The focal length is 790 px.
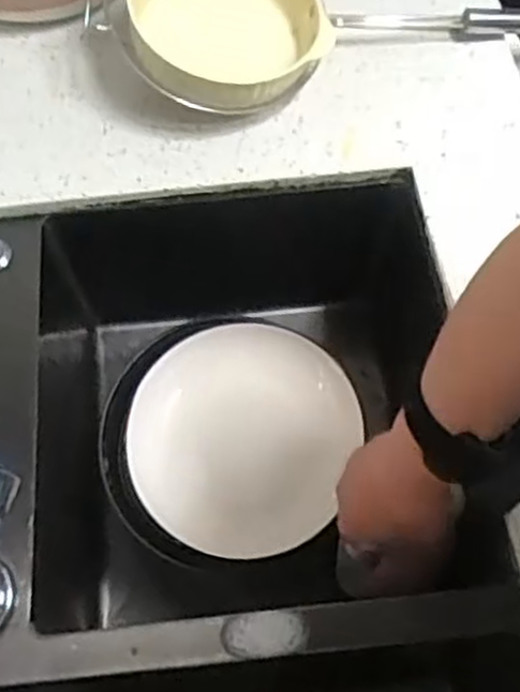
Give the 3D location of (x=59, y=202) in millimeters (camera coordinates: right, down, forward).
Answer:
(-164, -117, 624)

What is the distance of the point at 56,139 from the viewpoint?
0.650 meters

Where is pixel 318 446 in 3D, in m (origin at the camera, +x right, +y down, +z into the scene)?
(0.047, 0.079, 0.656)

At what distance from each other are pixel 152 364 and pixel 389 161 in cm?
25.8

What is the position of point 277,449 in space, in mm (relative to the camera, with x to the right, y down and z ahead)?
(13, 82, 655)

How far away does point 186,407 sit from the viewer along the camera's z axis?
64.9 cm

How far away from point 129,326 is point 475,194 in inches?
14.26

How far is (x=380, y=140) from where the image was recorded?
65.2cm

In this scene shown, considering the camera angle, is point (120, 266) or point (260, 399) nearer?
point (260, 399)

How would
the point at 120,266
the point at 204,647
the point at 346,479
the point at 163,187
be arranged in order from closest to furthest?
the point at 204,647 → the point at 346,479 → the point at 163,187 → the point at 120,266

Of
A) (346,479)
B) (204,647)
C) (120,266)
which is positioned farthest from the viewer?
(120,266)

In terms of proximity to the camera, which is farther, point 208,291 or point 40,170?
point 208,291

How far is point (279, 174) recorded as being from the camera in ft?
2.088

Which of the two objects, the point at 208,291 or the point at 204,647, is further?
the point at 208,291

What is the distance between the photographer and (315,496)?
645 mm

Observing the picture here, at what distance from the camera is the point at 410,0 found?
72.4 centimetres

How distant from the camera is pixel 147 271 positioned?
29.99 inches

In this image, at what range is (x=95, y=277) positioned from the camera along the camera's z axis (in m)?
0.754

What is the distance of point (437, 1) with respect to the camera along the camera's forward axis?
72.1cm

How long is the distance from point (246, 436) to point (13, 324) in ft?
0.692

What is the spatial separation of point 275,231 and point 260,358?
161 millimetres

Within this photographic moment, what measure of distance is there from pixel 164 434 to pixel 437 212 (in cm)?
28.0

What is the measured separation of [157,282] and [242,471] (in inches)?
8.71
